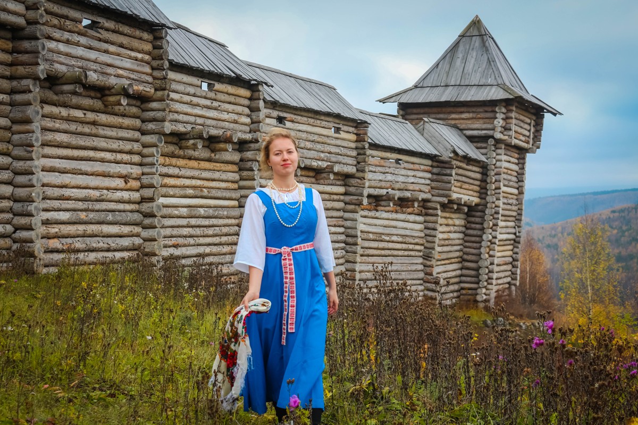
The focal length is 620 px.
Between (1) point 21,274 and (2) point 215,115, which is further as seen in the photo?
(2) point 215,115

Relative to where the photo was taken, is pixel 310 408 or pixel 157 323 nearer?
pixel 310 408

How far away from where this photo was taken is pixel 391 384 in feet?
17.5

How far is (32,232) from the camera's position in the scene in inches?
351

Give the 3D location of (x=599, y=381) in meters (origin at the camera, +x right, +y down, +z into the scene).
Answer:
(1.85, 1.11, 4.11)

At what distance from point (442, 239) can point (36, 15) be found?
14896mm

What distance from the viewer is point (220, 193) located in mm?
12891

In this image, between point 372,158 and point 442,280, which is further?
point 442,280

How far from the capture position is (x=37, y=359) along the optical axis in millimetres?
4828

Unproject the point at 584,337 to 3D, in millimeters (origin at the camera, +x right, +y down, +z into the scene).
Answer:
(2292, 1076, 5379)

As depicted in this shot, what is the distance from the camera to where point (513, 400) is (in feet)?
15.2

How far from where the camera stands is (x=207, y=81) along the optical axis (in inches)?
480

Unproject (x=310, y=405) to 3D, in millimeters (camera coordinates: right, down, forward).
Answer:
(-49, 1150, 3721)

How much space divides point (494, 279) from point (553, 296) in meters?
20.9

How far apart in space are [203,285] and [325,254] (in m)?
4.61

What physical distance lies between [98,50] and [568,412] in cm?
875

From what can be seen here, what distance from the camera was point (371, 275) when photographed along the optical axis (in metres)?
17.8

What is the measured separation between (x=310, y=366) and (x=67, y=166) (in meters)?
7.02

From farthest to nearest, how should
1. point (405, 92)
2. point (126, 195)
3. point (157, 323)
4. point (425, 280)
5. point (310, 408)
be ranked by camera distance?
point (405, 92), point (425, 280), point (126, 195), point (157, 323), point (310, 408)

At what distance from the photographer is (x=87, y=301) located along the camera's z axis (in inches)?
244

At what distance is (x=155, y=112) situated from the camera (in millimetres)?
10984

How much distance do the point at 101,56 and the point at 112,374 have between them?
6591 millimetres

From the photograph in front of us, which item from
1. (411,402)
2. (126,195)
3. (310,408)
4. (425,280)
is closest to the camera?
(310,408)
